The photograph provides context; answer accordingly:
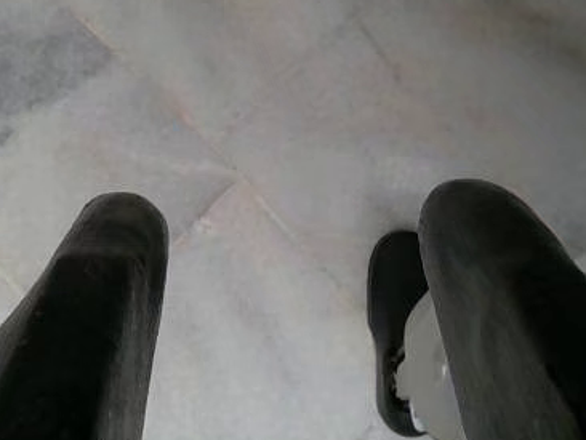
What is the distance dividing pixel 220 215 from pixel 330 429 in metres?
0.237

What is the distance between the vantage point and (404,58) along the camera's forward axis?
2.062 feet

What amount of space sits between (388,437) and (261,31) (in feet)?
1.369

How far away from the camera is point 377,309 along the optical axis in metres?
0.625

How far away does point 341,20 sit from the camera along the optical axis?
62.9 centimetres

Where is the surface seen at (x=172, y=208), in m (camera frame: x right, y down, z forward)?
(-0.122, -0.012, 0.647)

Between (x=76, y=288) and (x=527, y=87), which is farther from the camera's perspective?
(x=527, y=87)

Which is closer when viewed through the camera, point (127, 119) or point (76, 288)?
point (76, 288)

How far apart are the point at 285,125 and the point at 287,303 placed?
175mm

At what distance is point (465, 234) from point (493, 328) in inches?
0.67

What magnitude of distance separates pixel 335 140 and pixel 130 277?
572mm

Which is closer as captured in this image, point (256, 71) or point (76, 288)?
point (76, 288)

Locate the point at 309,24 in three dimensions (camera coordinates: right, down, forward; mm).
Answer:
(16, -192, 630)

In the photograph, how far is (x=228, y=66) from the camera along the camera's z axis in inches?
25.01

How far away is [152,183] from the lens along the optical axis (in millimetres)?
646

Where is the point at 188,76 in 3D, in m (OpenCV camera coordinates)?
(-0.105, -0.144, 0.638)

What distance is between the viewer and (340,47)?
630mm

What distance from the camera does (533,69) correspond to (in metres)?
0.625

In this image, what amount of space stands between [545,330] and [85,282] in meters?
0.049

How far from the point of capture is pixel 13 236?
2.151ft

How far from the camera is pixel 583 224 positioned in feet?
2.071
